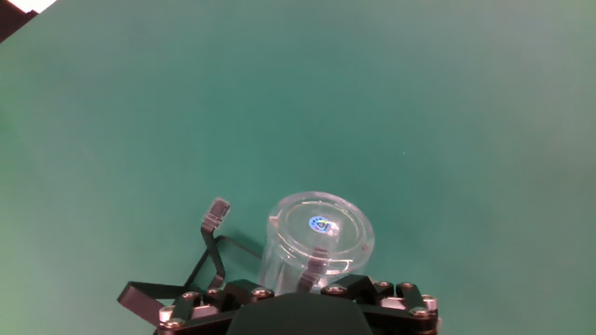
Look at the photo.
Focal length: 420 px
Q: Assess if the point at 304,265 is at a larger distance from the camera than the point at 344,97. Answer yes or no.
A: No.
Q: What's the camera's distance to the point at 409,247 (cm)?
A: ~41.8 centimetres.
Q: The point at 189,210 is how far from the camera (cm)?
A: ~42.5 centimetres.
Q: Determine whether the point at 250,109 is positioned at a distance of less than 90 centimetres from the camera. Answer yes or no.
A: Yes.
Q: Give me the direct distance from the point at 356,248 to the point at 260,51. Measure in cm.
A: ~28.9 centimetres.
Q: Is the point at 260,51 at a shallower depth than the point at 356,248? Answer yes or no.
A: No.
Q: How far are the point at 344,97 and the point at 250,109 from each other (cm)?
A: ~10.3 centimetres.
